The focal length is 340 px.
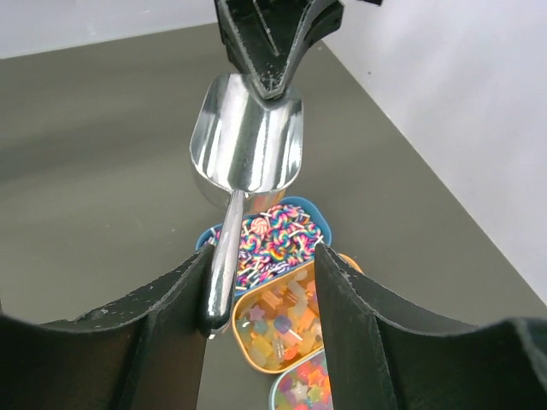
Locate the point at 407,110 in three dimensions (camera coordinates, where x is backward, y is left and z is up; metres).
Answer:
(-0.640, -0.257, 0.187)

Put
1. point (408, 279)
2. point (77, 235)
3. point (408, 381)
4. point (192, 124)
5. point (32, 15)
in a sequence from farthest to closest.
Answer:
point (32, 15)
point (192, 124)
point (408, 279)
point (77, 235)
point (408, 381)

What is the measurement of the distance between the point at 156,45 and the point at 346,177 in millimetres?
472

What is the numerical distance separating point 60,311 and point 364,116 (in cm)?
60.8

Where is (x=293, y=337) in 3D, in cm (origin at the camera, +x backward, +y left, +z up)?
(-42.4, -2.6, -16.5)

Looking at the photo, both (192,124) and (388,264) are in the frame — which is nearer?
(388,264)

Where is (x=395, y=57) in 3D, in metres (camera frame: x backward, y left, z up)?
(-0.624, -0.229, 0.282)

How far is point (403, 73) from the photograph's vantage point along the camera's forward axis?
2.030 ft

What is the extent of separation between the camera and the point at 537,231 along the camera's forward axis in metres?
0.505

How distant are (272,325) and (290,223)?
0.477 feet

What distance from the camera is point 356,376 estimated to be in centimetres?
7.3

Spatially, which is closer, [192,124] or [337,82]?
[192,124]

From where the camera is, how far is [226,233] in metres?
0.133

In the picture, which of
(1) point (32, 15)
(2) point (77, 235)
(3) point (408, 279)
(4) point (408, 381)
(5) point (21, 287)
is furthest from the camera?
(1) point (32, 15)

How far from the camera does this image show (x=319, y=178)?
58.1 centimetres

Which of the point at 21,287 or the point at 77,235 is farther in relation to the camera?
the point at 77,235

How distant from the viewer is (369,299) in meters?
0.089

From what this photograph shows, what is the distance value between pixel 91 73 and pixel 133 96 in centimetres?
9.8

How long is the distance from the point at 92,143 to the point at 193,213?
21.2 centimetres

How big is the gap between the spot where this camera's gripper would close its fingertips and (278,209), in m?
0.348

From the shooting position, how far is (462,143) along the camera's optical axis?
56.3 cm

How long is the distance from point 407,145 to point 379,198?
0.495ft

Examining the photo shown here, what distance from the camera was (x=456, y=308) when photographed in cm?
50.0

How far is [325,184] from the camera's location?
0.576 metres

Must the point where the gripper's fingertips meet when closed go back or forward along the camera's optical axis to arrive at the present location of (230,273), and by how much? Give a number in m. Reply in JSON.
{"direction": "back", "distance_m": 0.030}

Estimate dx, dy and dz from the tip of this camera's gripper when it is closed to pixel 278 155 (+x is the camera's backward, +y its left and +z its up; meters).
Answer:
(-0.034, -0.006, 0.049)

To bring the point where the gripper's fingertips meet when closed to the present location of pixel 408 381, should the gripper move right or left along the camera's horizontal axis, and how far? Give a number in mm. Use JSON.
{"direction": "right", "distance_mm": 26}
